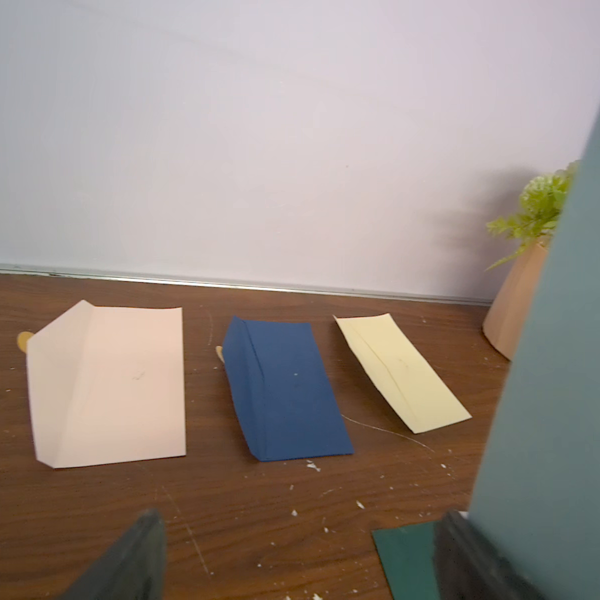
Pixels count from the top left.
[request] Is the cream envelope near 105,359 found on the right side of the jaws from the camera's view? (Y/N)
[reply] N
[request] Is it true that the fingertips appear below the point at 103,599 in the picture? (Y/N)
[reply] N
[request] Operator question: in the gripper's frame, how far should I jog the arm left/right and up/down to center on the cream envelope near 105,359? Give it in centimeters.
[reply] left 22.6 cm, then down 12.3 cm
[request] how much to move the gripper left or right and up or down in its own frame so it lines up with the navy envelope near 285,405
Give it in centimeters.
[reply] left 1.5 cm, then down 17.7 cm
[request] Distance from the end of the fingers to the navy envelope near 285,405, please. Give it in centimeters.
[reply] 31.6 cm
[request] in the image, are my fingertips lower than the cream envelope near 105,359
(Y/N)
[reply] Y
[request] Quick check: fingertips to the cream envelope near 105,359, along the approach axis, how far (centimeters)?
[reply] 27.5 cm
